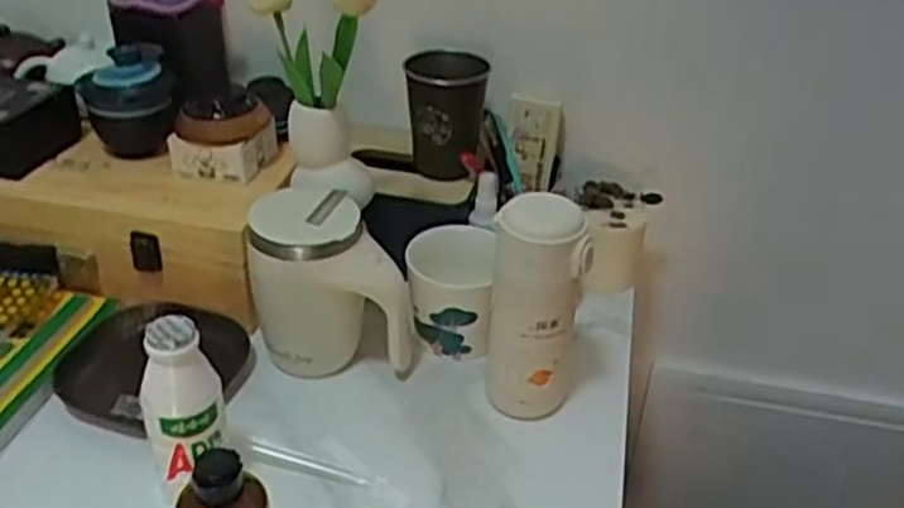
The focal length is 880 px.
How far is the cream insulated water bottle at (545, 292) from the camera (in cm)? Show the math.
Endpoints: (546, 192), (532, 420)
True size ≈ 17.7 cm
Size in pixels = √((546 - 532)² + (420 - 192)²) = 228 px
Depth = focal length × true size / size in pixels = 880 × 17.7 / 228 = 68.3 cm
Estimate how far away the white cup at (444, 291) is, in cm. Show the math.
Endpoints: (452, 224), (442, 355)
True size ≈ 11.4 cm
Size in pixels = √((452 - 442)² + (355 - 224)²) = 131 px
Depth = focal length × true size / size in pixels = 880 × 11.4 / 131 = 76.6 cm
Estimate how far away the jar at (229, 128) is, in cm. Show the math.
Endpoints: (167, 139), (277, 139)
True size ≈ 10.0 cm
Size in pixels = 277 - 167 = 110 px
Depth = focal length × true size / size in pixels = 880 × 10.0 / 110 = 80.0 cm
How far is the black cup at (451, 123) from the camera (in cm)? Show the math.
Endpoints: (446, 49), (446, 180)
True size ≈ 12.0 cm
Size in pixels = 180 - 49 = 131 px
Depth = focal length × true size / size in pixels = 880 × 12.0 / 131 = 80.6 cm
